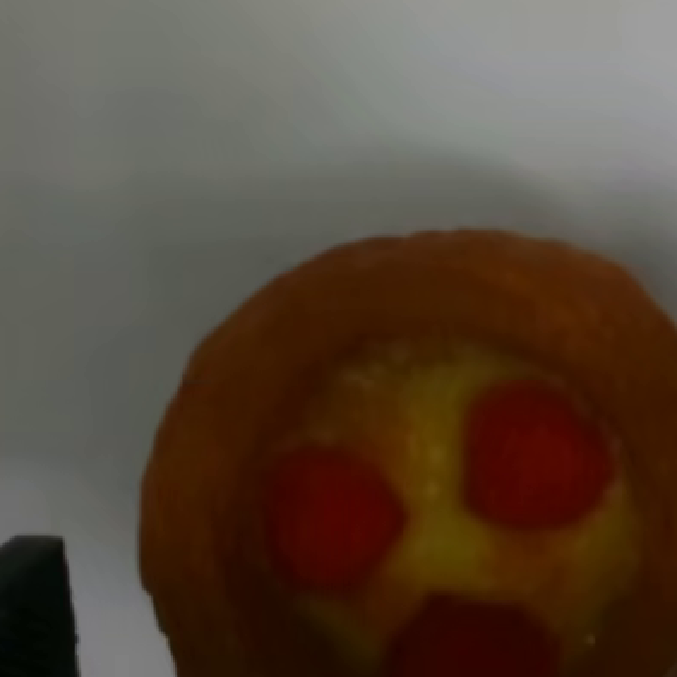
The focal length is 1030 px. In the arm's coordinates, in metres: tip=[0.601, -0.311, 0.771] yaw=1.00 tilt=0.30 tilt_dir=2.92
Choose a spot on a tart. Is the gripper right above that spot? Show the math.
Tart: pixel (444, 499)
Going straight down, the gripper lands at: (439, 624)
Gap right in the image ≈ 0.001 m
Gap up in the image ≈ 0.015 m
Image right, in the arm's axes = (cos(yaw), sin(yaw)) = (cos(1.00), sin(1.00)) = (0.540, 0.841)
Image up, in the arm's axes = (-sin(yaw), cos(yaw)) = (-0.841, 0.540)
Move = gap right × image right + gap up × image up = 0.001 × (0.540, 0.841) + 0.015 × (-0.841, 0.540) = (-0.012, 0.009) m
New position = tip + move = (0.601, -0.311) + (-0.012, 0.009) = (0.589, -0.302) m
Length of the move = √((-0.012)² + 0.009²) = 0.015 m
Lined up (within 0.02 m)? 0.015 < 0.02, so yes
